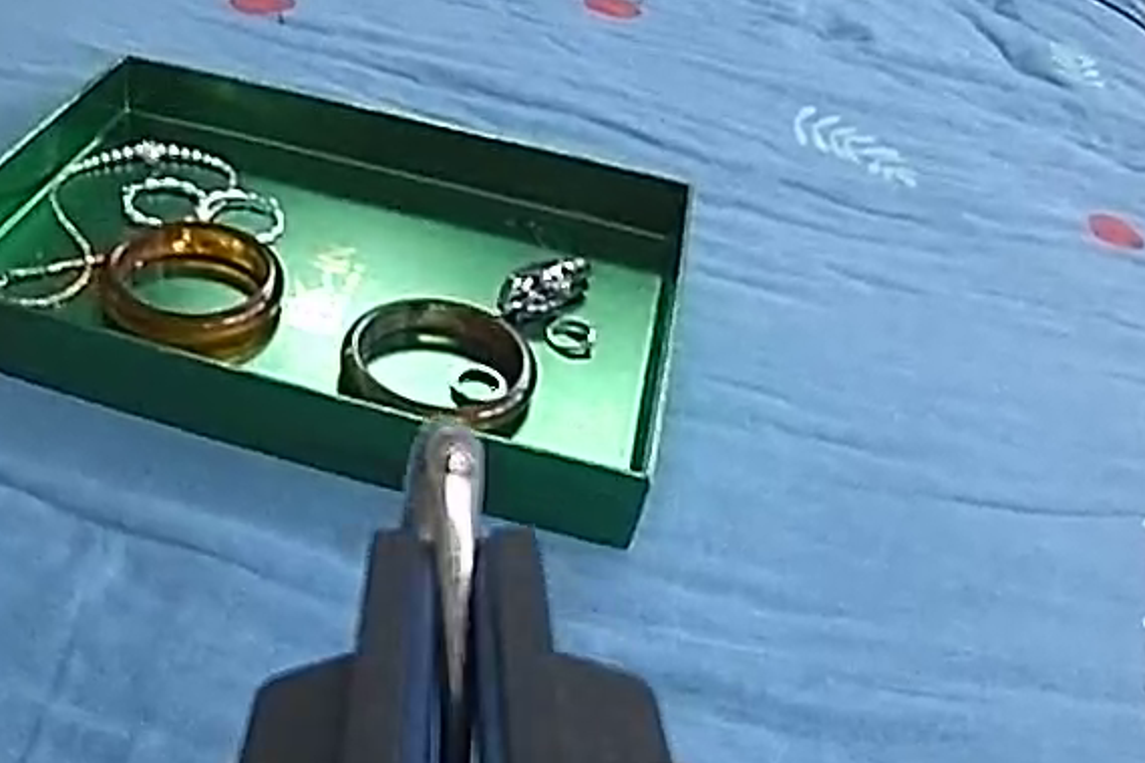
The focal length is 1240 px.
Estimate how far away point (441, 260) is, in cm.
56.2
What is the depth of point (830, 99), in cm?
79.1
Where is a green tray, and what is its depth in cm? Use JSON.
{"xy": [387, 202], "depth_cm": 59.6}
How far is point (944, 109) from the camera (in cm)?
81.3
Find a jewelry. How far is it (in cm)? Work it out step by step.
Pixel: (498, 385)
Endpoints: (345, 337), (533, 380)
Apparent size = √((533 − 345)² + (380 − 337)²) = 193 px
True size ≈ 7.7 cm
Distance from the camera = focal length × true size ÷ apparent size = 1240 × 7.7 ÷ 193 = 49.5 cm
